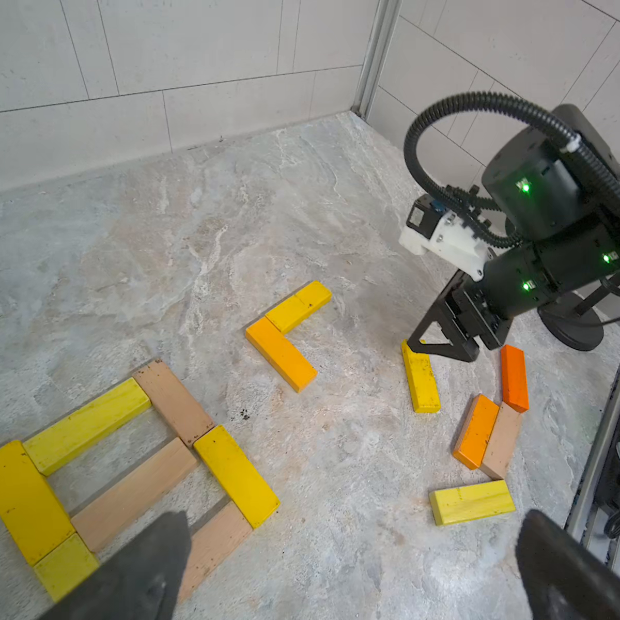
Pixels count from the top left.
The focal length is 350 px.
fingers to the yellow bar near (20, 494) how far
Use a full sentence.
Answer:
The yellow bar near (20, 494) is located 306 mm from the end effector's fingertips.
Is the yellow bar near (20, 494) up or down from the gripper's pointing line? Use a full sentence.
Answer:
To aim directly at the yellow bar near (20, 494), the end effector must shift, in its own frame, down.
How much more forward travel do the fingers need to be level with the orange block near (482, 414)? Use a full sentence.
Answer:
Along where the gripper points, the separation between its tips and the orange block near (482, 414) is 262 mm.
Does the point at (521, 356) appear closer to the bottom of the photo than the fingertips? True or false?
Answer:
False.
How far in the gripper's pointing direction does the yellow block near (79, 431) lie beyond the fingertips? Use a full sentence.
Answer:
Only counting the approach direction, the yellow block near (79, 431) is forward of the fingertip plane by 160 mm.
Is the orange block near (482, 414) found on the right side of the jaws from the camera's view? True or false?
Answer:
True.
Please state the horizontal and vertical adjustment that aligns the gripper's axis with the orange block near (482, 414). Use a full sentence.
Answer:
The alignment correction needed for the orange block near (482, 414) in the tool frame is 156 mm to the right and 191 mm down.
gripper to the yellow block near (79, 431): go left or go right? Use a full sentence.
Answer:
From the hand's current position, the yellow block near (79, 431) is to the left.
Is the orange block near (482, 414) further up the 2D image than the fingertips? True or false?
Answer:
True.
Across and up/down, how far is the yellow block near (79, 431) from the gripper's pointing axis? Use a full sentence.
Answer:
The alignment correction needed for the yellow block near (79, 431) in the end effector's frame is 229 mm to the left and 119 mm down.
